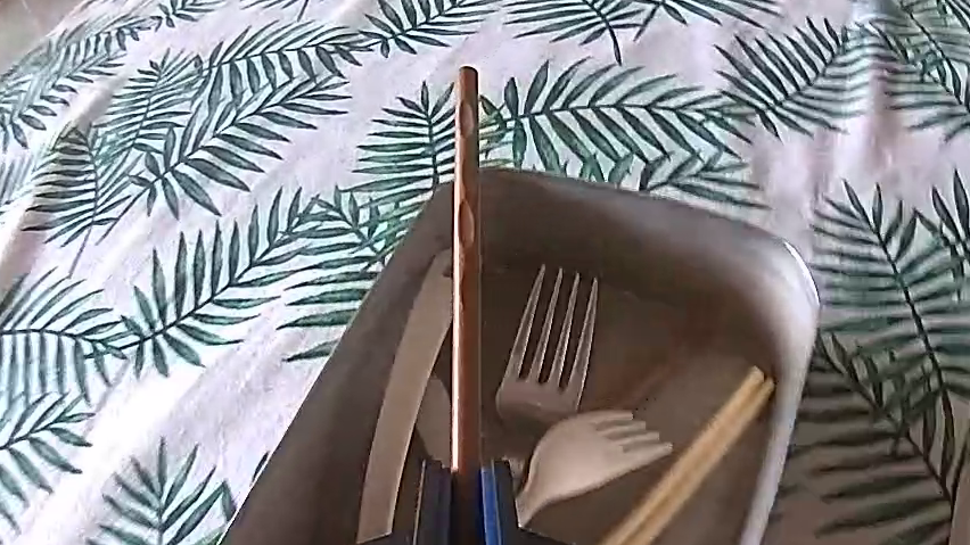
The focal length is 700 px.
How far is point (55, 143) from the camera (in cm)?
37.9
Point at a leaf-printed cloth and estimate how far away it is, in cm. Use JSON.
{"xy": [281, 50], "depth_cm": 38.7}
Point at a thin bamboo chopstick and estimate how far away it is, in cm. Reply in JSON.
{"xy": [465, 405], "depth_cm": 13.5}
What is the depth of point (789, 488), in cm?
20.0
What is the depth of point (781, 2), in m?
0.339
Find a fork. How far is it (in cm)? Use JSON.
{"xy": [540, 389], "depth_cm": 23.0}
